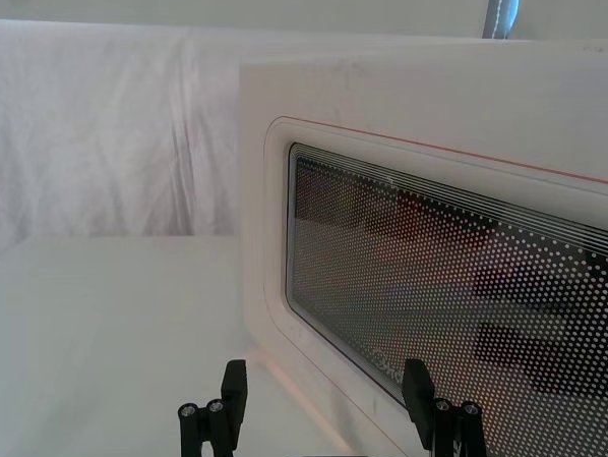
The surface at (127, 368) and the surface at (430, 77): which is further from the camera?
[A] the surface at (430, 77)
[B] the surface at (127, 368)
[B] the surface at (127, 368)
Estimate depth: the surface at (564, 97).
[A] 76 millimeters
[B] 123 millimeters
[B] 123 millimeters
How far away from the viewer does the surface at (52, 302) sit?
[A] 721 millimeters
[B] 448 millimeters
[B] 448 millimeters
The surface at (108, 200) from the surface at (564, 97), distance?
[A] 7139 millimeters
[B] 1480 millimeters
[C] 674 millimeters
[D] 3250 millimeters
[C] 674 millimeters
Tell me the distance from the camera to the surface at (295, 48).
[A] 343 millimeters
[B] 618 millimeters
[B] 618 millimeters
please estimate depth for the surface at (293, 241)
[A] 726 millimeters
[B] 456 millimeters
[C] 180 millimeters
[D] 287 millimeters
[D] 287 millimeters
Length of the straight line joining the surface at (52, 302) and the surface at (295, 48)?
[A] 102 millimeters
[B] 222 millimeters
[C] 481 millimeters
[C] 481 millimeters
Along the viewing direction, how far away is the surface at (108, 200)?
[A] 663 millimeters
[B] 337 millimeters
[A] 663 millimeters
